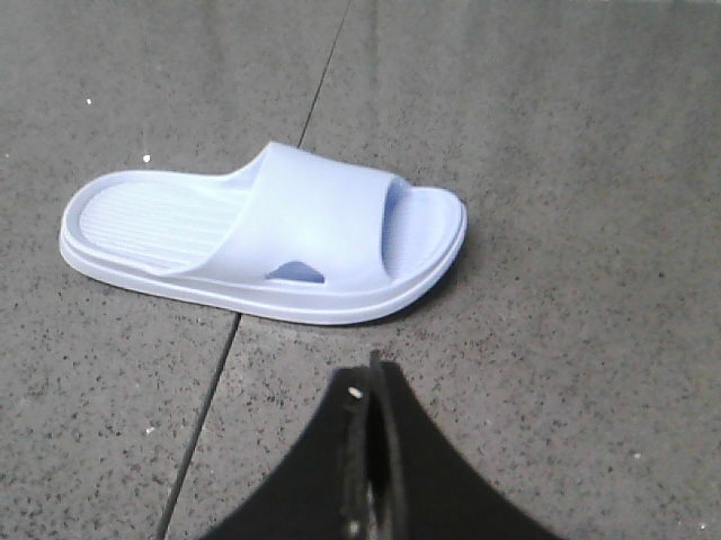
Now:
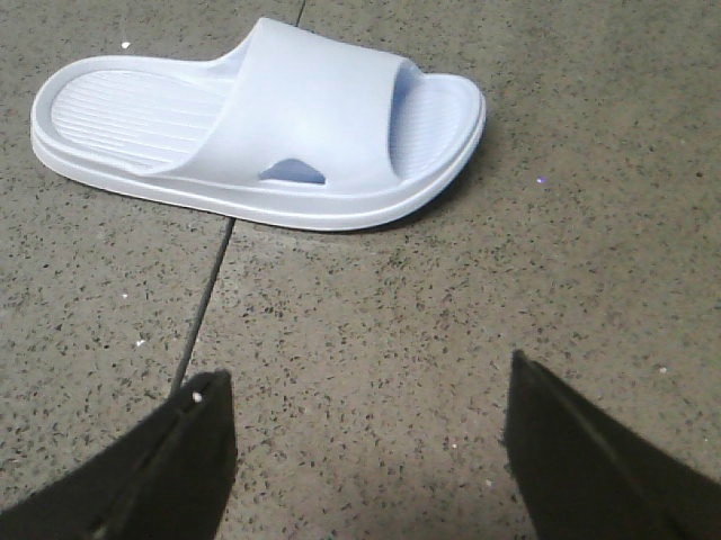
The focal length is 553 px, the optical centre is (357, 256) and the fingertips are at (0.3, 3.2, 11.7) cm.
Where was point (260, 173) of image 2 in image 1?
[267, 274]
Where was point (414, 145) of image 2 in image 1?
[404, 248]
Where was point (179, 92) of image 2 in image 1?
[196, 202]
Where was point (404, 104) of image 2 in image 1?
[395, 212]
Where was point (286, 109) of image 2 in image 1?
[292, 219]
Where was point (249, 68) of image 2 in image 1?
[260, 183]
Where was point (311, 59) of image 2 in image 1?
[314, 177]
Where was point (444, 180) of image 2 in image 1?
[431, 279]
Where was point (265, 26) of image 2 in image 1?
[274, 148]
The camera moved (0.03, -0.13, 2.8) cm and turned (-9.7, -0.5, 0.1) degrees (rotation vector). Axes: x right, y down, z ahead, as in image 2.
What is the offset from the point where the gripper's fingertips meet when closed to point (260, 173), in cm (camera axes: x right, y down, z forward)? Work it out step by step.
Match in image 1: (267, 274)
Lens distortion: small, but the shift is too small to rely on once the turn is undone
Estimated depth ≈ 25.9 cm
Right of the camera = (x − centre x) × depth / focal length = (260 − 357) × 25.9 / 553 = -4.5 cm
Down from the camera = (y − centre y) × depth / focal length = (173 − 256) × 25.9 / 553 = -3.9 cm
From the fingertips = (right, down, depth) − fingertips = (-4.5, -3.9, 25.9) − (0.3, 3.2, 11.7) = (-4.8, -7.1, 14.2) cm
Between the fingers? no
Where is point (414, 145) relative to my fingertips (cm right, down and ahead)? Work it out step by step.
Match in image 1: (404, 248)
Lens distortion: small
Without the rotation = (404, 248) rotated by (9.7, 0.5, -0.1) degrees = (410, 153)
Parallax in y = 153 − 145 = 8 px, too small to triangulate
Estimated depth ≈ 27.9 cm
Right of the camera = (x − centre x) × depth / focal length = (414 − 357) × 27.9 / 553 = 2.9 cm
Down from the camera = (y − centre y) × depth / focal length = (145 − 256) × 27.9 / 553 = -5.6 cm
From the fingertips = (right, down, depth) − fingertips = (2.9, -5.6, 27.9) − (0.3, 3.2, 11.7) = (2.6, -8.8, 16.2) cm
Between the fingers? no
